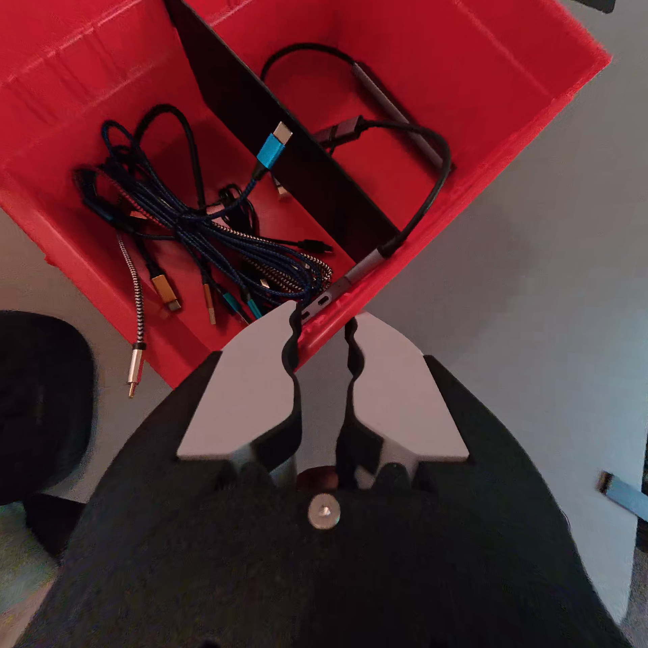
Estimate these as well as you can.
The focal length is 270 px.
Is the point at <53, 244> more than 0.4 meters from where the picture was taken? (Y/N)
N
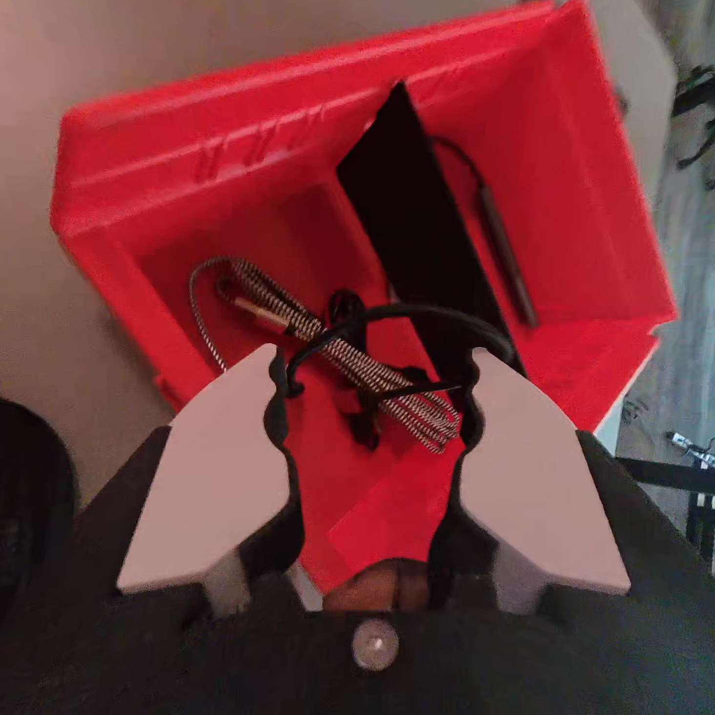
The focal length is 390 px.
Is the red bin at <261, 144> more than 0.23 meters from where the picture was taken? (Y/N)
N
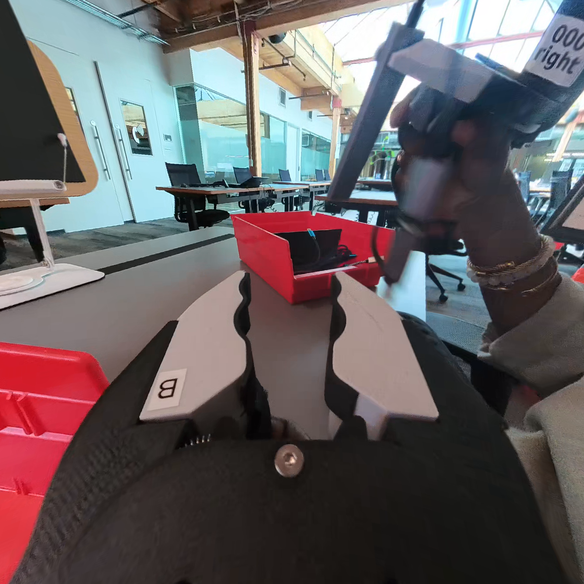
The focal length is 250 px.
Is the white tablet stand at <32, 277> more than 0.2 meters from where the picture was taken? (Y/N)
Y
